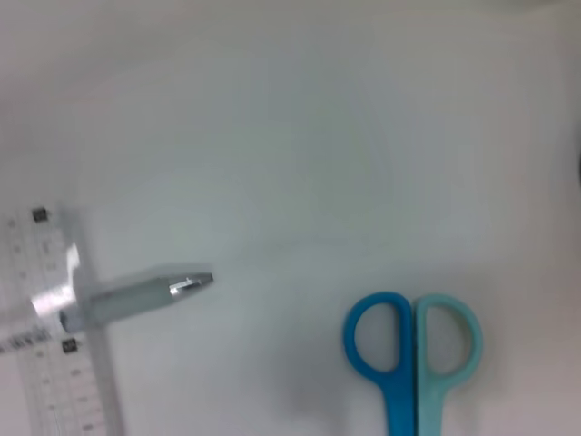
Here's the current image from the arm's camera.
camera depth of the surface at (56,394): 20.1 centimetres
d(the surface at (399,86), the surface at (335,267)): 8.5 centimetres
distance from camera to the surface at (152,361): 20.9 centimetres
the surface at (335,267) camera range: 22.1 centimetres
